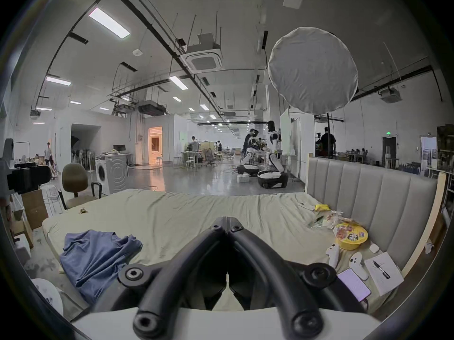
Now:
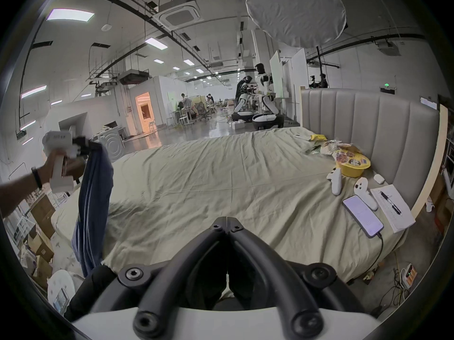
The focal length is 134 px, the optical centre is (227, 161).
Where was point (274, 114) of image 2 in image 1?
[279, 172]
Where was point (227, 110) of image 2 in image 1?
[233, 160]
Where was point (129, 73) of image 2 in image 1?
[147, 103]
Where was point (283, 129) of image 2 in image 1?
[288, 195]
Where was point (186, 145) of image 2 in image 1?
[193, 198]
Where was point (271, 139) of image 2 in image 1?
[276, 207]
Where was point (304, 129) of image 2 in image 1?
[308, 196]
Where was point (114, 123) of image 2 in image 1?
[123, 147]
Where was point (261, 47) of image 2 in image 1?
[272, 101]
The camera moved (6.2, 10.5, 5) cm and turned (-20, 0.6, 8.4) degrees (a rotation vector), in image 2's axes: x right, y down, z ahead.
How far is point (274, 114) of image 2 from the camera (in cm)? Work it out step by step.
Same point in image 1: (279, 172)
Lens distortion: small
With the camera's turn undone = (279, 172) rotated by (20, -0.6, -8.4) degrees = (277, 116)
Parallax in x = 277 - 274 = 3 px, too small to triangulate
Depth by eye ≈ 282.1 cm
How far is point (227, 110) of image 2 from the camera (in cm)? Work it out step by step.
Same point in image 1: (233, 160)
Lens distortion: small
With the camera's turn undone = (233, 160) rotated by (20, -0.6, -8.4) degrees = (228, 110)
Parallax in x = 228 - 227 = 1 px, too small to triangulate
Depth by eye ≈ 659.6 cm
